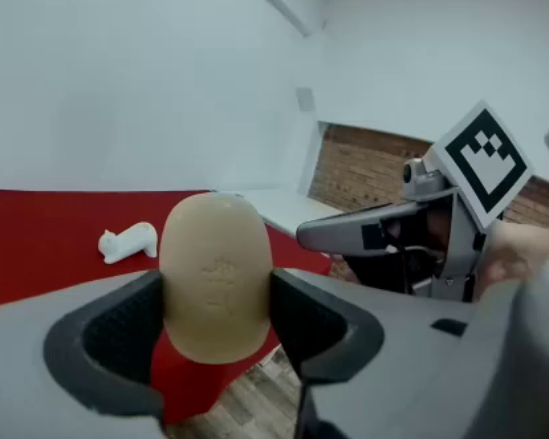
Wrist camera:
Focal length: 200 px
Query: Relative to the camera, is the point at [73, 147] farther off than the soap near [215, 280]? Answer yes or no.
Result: yes
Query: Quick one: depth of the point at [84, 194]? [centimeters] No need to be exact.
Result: 57 centimeters
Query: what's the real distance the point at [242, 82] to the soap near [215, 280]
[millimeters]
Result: 1269 millimeters
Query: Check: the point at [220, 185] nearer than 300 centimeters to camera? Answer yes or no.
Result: yes
